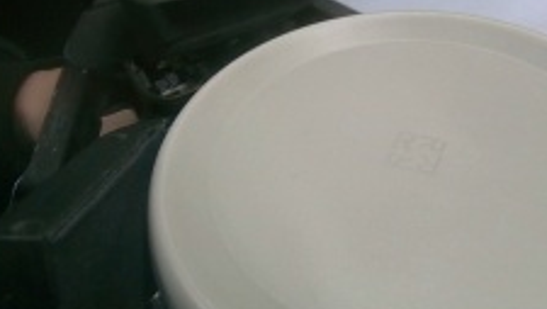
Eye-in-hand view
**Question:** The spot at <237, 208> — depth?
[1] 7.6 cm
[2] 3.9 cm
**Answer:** [1] 7.6 cm

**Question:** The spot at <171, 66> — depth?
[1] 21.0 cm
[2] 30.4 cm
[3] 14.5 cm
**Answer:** [3] 14.5 cm

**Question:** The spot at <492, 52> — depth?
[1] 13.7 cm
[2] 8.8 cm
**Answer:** [2] 8.8 cm

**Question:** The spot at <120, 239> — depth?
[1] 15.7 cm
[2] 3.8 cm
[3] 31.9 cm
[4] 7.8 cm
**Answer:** [4] 7.8 cm

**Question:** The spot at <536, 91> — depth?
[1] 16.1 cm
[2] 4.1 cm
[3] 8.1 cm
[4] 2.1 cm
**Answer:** [3] 8.1 cm

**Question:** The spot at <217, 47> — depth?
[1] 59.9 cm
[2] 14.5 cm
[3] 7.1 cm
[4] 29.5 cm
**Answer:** [2] 14.5 cm

